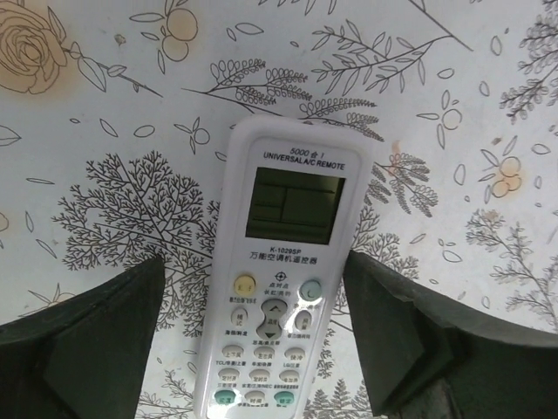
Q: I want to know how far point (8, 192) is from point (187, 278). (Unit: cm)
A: Straight line: 7.3 centimeters.
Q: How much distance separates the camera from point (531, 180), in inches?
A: Roughly 6.6 inches from the viewpoint.
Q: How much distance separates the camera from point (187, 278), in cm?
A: It's roughly 15.4 centimeters from the lens.
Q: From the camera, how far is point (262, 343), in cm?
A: Somewhere near 16.3 centimeters.
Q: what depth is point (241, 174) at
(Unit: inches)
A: 5.3 inches from the camera.
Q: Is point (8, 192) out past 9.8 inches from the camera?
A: no
